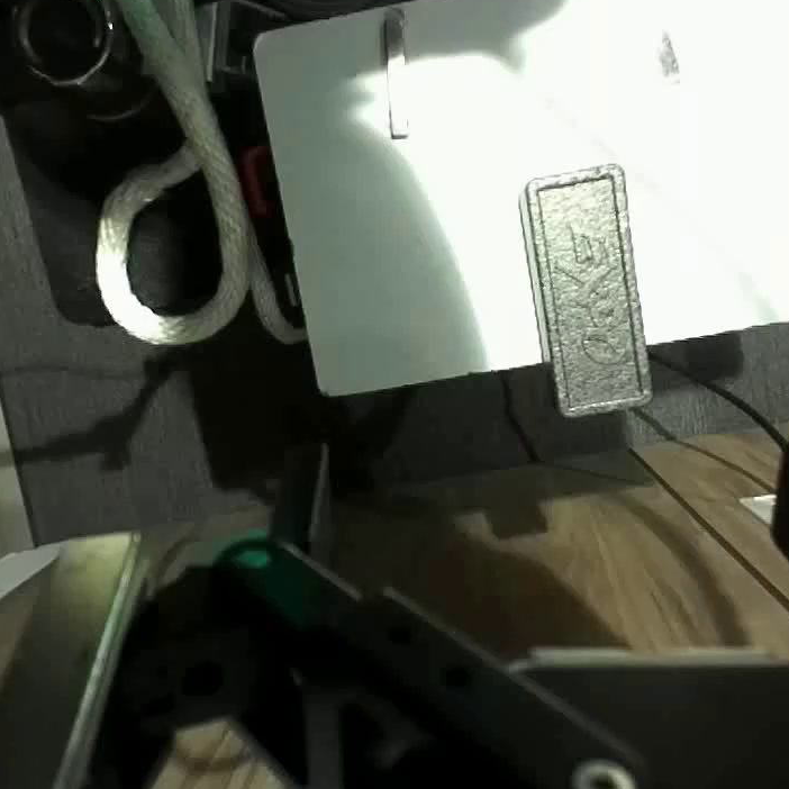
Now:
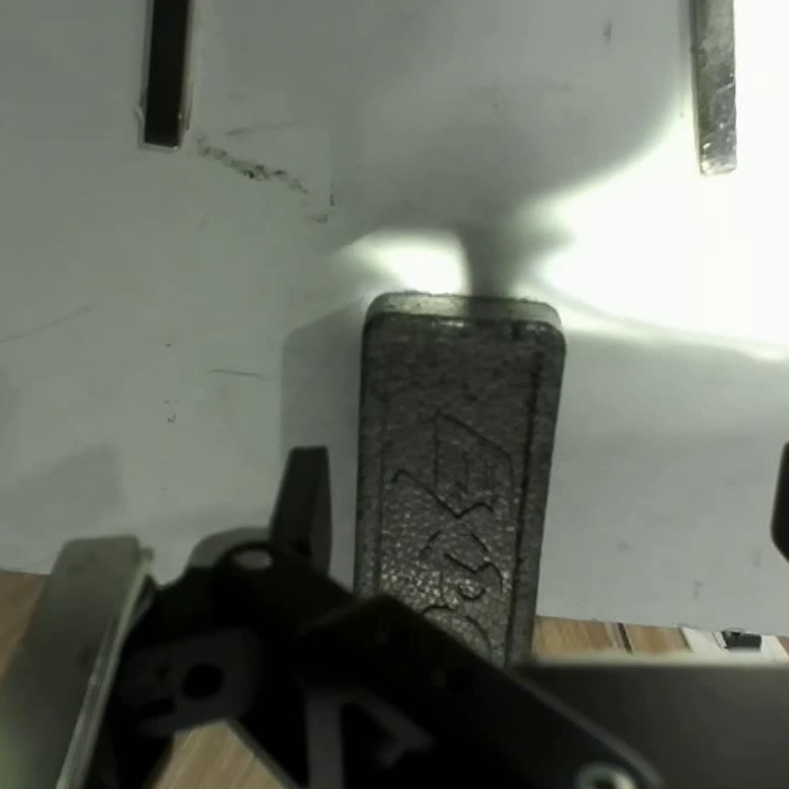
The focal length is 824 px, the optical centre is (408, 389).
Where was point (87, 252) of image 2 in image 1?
[369, 199]
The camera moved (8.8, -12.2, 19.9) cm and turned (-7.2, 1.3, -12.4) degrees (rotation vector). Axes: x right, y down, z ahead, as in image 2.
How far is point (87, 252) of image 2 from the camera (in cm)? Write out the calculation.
In image 1: (369, 199)
Lens distortion: small
Without the rotation = (369, 199) rotated by (7.2, -1.3, 12.4) degrees = (403, 80)
Shift in x = 403 - 87 = 316 px
Pixels from centre = 403 - 408 = -5 px
Depth = (focal length * move right - pixels from centre * move ahead) / shift = (824 * 8.8 - (-5) * 19.9) / 316 = (7251.2 - (-99.5)) / 316 = 7350.7 / 316 = 23.3 cm
